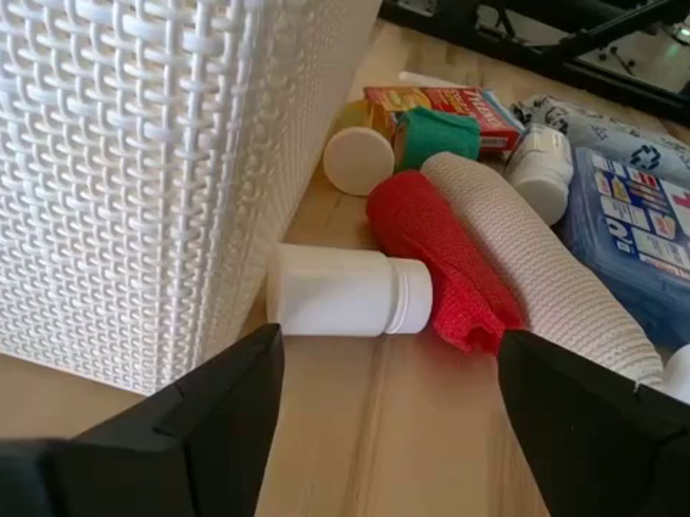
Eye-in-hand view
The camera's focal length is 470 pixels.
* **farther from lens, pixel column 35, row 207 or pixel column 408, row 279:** pixel column 408, row 279
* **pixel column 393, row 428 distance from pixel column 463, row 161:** 18 cm
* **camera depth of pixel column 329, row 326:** 20 cm
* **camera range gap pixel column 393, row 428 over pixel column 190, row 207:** 6 cm
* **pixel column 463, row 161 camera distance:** 29 cm
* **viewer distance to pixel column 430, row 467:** 17 cm
